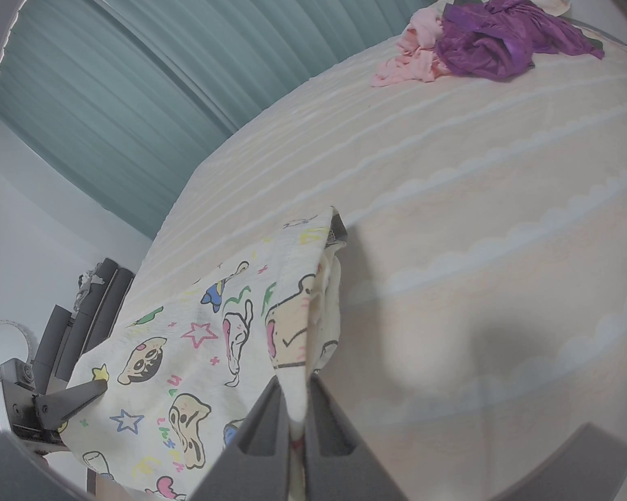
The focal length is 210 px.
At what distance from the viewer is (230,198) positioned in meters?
0.412

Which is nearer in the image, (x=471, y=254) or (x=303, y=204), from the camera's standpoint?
(x=471, y=254)

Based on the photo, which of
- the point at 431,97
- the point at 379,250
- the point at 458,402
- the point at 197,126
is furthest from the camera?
the point at 197,126

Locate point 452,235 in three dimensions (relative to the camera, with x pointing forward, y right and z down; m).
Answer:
(0.132, 0.096, -0.011)

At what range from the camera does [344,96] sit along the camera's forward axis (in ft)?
1.407

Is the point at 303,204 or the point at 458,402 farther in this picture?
the point at 303,204

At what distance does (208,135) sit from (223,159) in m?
0.885

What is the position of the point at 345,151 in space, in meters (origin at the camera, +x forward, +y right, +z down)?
(0.271, 0.044, -0.132)

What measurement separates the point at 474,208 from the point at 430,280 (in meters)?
0.067

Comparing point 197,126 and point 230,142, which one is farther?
point 197,126

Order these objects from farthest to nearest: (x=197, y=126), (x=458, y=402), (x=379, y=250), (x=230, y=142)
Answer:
(x=197, y=126) → (x=230, y=142) → (x=379, y=250) → (x=458, y=402)

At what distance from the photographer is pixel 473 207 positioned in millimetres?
134

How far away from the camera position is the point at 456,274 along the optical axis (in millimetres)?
118

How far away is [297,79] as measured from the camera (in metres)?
1.149

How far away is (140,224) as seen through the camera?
1.845m

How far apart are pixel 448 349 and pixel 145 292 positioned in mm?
608

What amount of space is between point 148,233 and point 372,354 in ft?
8.691

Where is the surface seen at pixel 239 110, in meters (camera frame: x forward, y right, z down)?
(1.246, -0.480, -0.968)

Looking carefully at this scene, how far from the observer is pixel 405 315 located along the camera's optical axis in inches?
4.74

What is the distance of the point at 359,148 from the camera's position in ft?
0.847

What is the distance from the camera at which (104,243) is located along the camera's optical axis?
4.793 ft

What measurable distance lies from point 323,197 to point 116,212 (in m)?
2.536

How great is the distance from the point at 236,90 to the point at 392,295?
158.3cm
